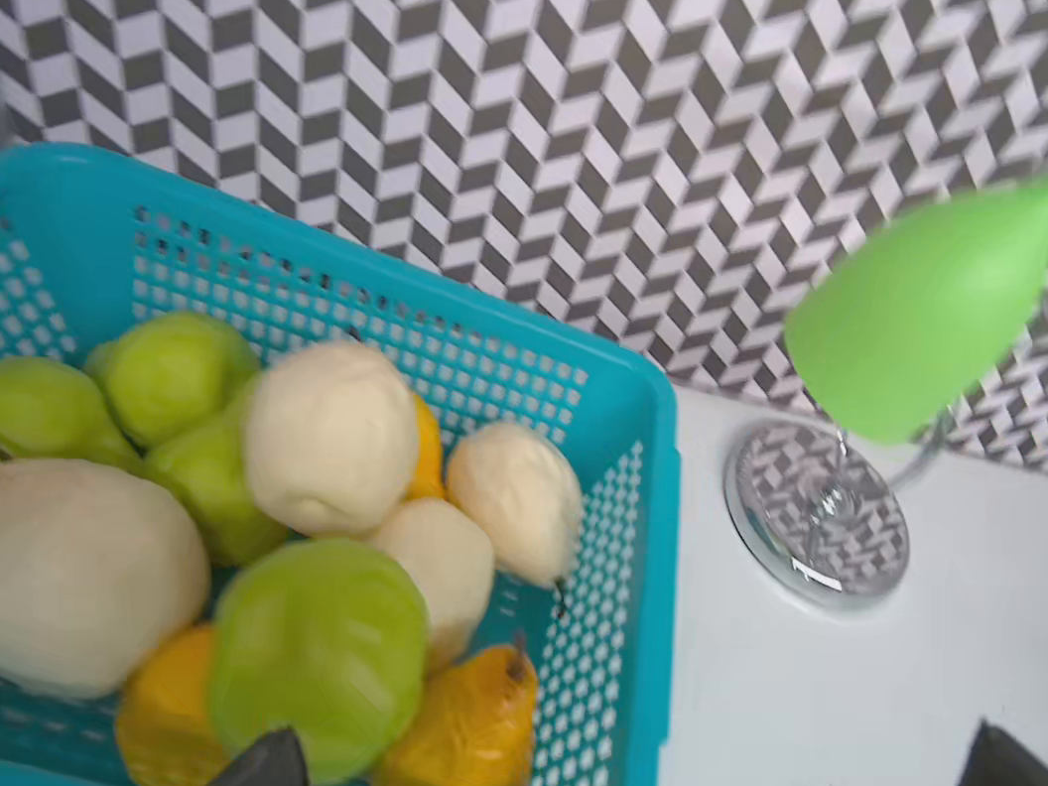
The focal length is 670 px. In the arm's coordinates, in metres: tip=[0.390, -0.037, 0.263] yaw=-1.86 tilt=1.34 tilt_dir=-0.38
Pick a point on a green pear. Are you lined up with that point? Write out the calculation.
Green pear: pixel (320, 657)
Spot straight below the gripper: below the image
Offset right in the image ≈ -0.040 m
Offset up in the image ≈ 0.062 m
Image right, in the arm's axes = (cos(yaw), sin(yaw)) = (cos(-1.86), sin(-1.86)) = (-0.285, -0.958)
Image up, in the arm's axes = (-sin(yaw), cos(yaw)) = (0.958, -0.285)
Move = offset right * image right + offset up * image up = -0.040 * (-0.285, -0.958) + 0.062 * (0.958, -0.285) = (0.071, 0.021) m
New position = tip + move = (0.390, -0.037) + (0.071, 0.021) = (0.461, -0.016) m
Length of the move = sqrt(0.071^2 + 0.021^2) = 0.074 m
Lined up (within 0.02 m)? 0.074 >= 0.02, so no
